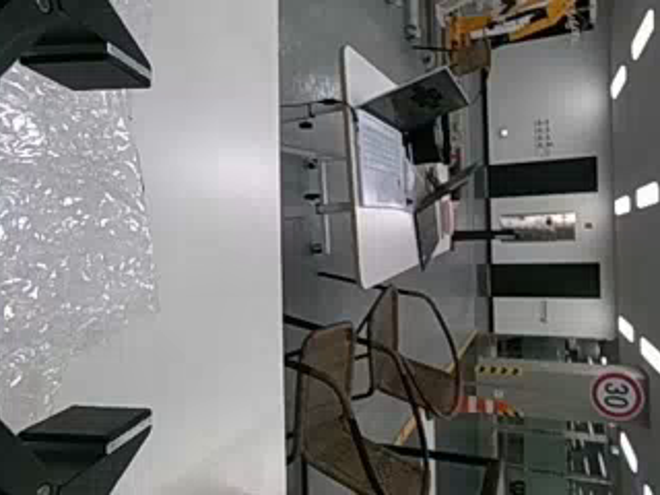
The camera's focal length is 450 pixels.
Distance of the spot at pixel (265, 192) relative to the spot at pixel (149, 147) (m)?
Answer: Somewhere around 0.17 m.
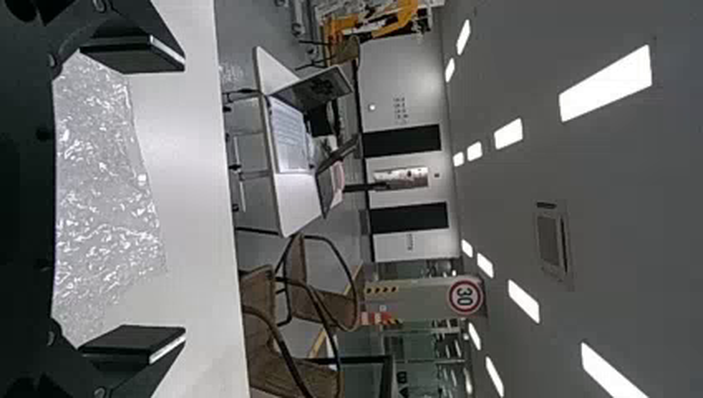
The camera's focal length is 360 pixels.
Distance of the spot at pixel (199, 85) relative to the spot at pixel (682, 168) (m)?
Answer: Somewhere around 2.61 m.
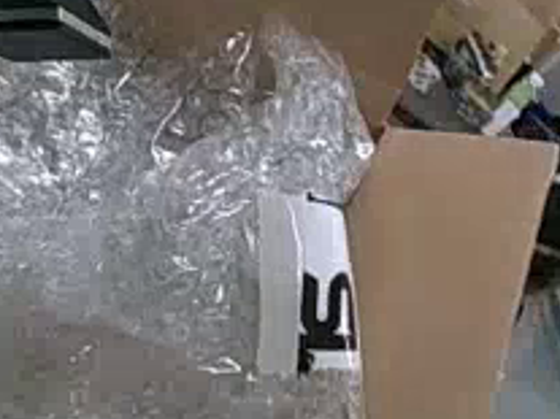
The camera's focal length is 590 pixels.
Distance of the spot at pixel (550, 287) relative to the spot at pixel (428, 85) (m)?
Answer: Somewhere around 0.90 m.
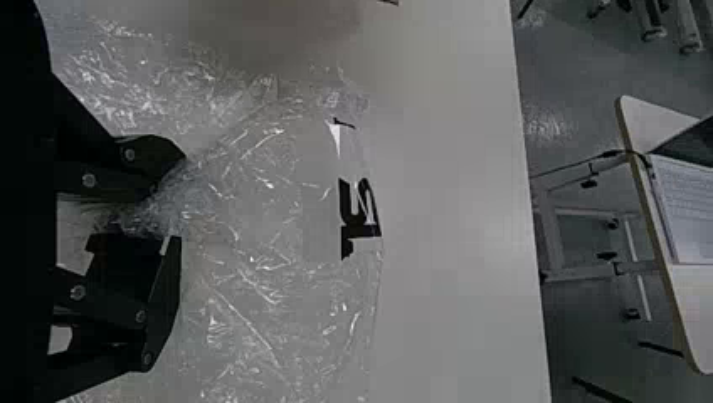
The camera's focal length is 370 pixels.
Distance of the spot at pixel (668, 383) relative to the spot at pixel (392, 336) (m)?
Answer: Somewhere around 2.20 m.
